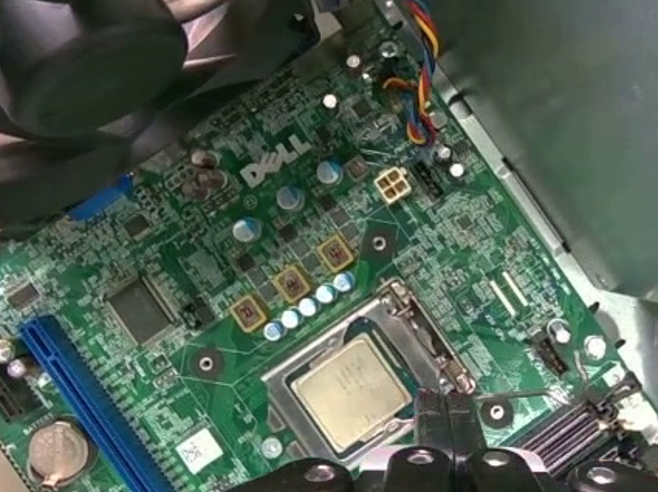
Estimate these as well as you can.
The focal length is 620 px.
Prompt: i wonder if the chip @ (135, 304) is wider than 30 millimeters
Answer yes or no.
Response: no

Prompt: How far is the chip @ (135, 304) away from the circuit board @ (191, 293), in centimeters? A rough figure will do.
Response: 2 centimeters

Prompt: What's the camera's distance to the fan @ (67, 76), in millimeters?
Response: 113 millimeters

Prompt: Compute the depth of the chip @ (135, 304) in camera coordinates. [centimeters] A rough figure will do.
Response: 22 centimeters

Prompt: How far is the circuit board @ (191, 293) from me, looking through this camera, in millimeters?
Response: 220 millimeters

